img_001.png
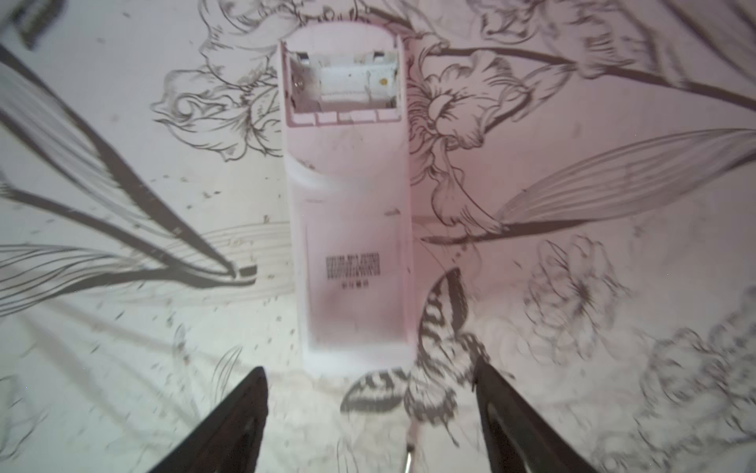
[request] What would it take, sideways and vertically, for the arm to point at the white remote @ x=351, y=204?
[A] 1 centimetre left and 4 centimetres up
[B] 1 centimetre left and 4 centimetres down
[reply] A
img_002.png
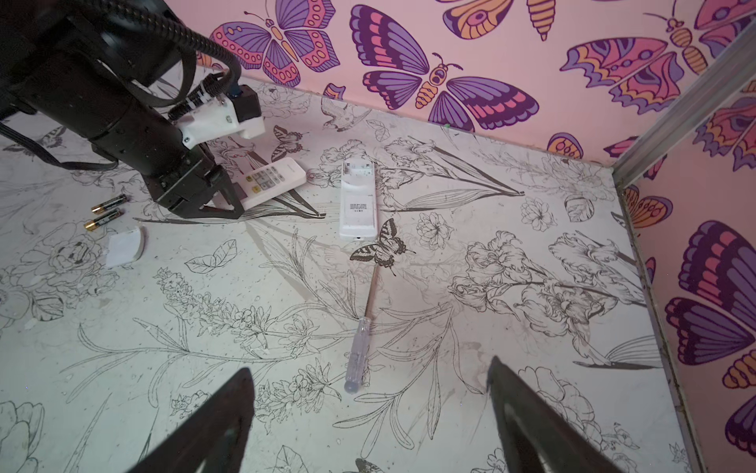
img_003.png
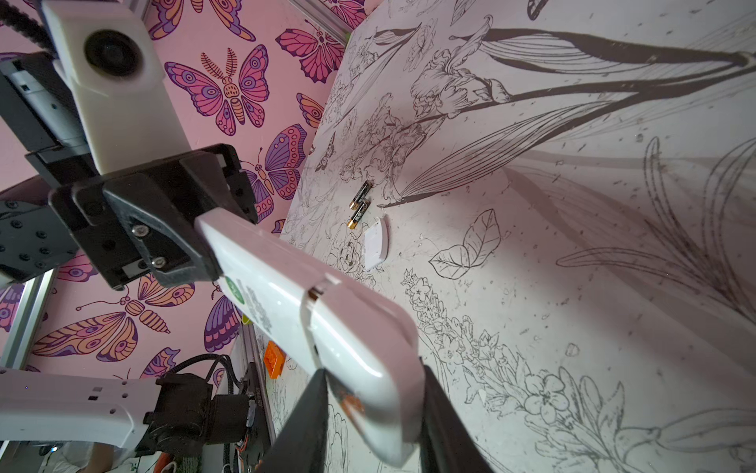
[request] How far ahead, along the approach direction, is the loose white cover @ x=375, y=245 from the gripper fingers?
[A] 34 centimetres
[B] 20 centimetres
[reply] B
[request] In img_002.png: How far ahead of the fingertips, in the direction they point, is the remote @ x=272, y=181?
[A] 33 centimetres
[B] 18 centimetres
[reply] A
